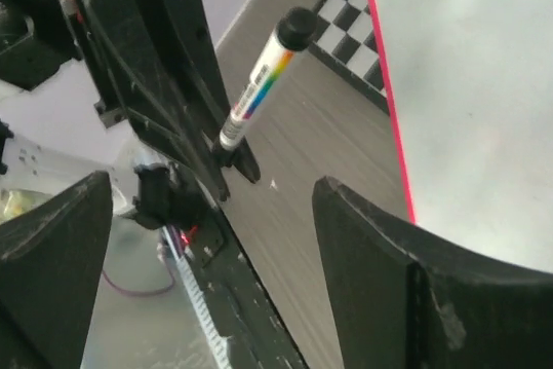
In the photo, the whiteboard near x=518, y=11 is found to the right of the gripper.
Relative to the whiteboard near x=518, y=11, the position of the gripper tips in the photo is lower.
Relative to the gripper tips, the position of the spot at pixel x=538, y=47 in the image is higher.
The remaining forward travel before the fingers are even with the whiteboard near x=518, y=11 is 14.7cm.
